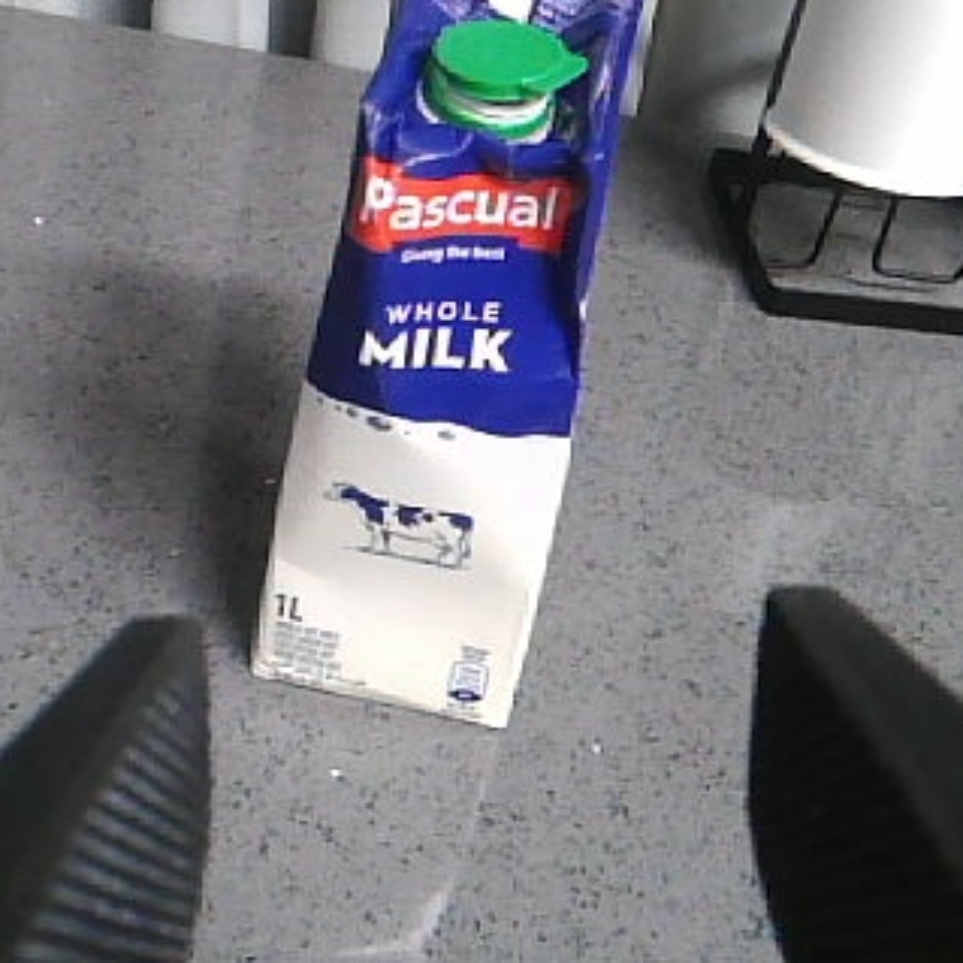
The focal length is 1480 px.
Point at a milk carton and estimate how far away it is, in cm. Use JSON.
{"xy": [445, 366], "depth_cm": 35.4}
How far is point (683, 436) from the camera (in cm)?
56.2
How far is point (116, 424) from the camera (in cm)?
50.3
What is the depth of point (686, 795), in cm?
41.8
